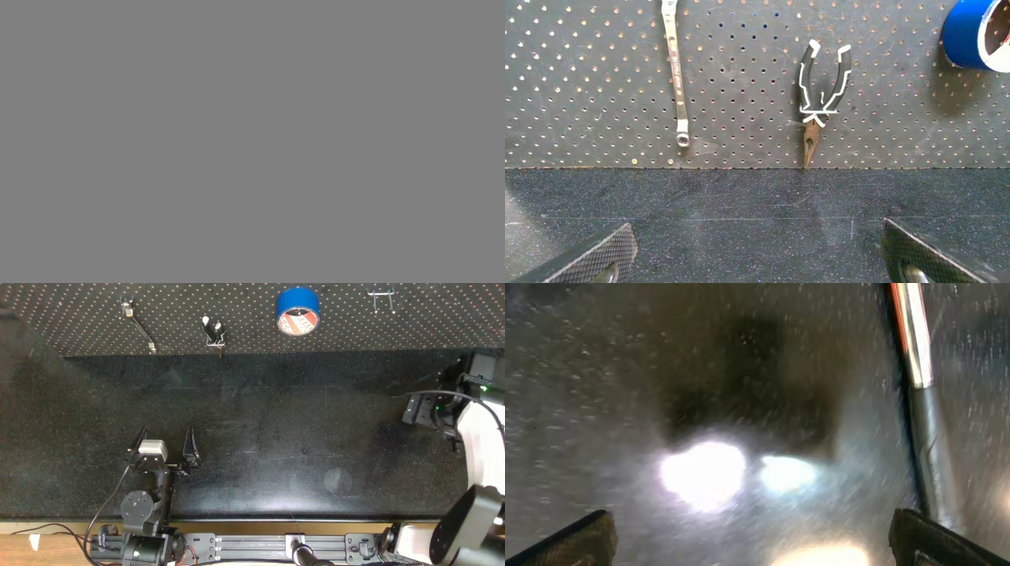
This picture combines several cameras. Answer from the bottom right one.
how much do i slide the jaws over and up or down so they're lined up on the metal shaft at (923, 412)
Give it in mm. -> Correction is 81 millimetres to the right and 11 millimetres up.
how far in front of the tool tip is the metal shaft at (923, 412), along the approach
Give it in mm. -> About 57 millimetres.
